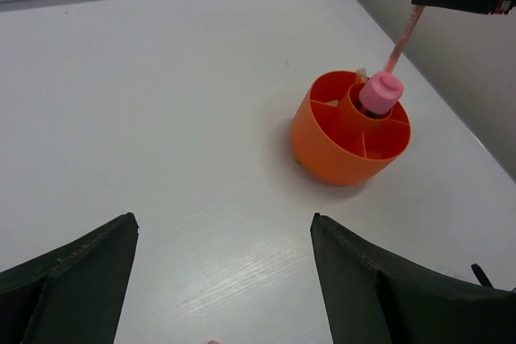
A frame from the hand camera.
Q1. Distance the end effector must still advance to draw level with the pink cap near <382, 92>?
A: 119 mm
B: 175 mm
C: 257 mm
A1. C

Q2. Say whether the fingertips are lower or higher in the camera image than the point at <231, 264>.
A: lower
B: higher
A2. B

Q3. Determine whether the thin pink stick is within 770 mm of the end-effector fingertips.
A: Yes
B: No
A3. A

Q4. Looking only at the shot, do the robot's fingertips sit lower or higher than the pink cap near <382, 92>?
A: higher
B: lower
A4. B

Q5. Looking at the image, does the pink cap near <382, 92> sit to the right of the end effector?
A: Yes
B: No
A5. A

